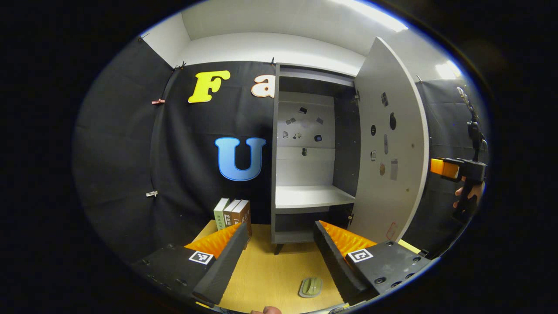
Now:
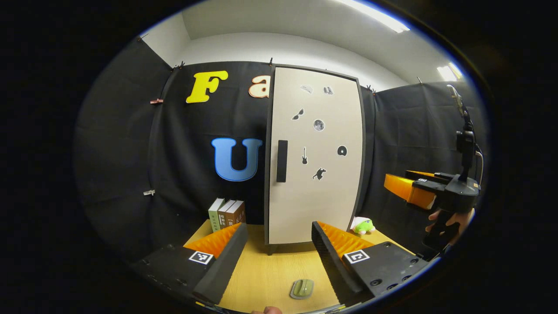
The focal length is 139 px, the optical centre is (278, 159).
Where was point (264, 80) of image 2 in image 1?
[267, 79]
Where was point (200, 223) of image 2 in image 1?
[204, 223]
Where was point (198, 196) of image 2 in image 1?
[202, 196]
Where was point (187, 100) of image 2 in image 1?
[189, 100]
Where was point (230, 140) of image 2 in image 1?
[233, 140]
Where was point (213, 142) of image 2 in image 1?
[217, 142]
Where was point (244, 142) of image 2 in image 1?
[248, 141]
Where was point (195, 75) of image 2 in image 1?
[197, 75]
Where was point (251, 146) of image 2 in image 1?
[255, 145]
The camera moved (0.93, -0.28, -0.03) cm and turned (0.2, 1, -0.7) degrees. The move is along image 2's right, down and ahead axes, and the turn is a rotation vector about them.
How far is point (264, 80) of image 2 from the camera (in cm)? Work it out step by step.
Match in image 1: (267, 79)
Lens distortion: too large to triangulate
Depth by eye ≈ 89.2 cm
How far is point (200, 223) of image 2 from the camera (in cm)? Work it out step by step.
Match in image 1: (204, 223)
Lens distortion: too large to triangulate
Depth by eye ≈ 81.1 cm
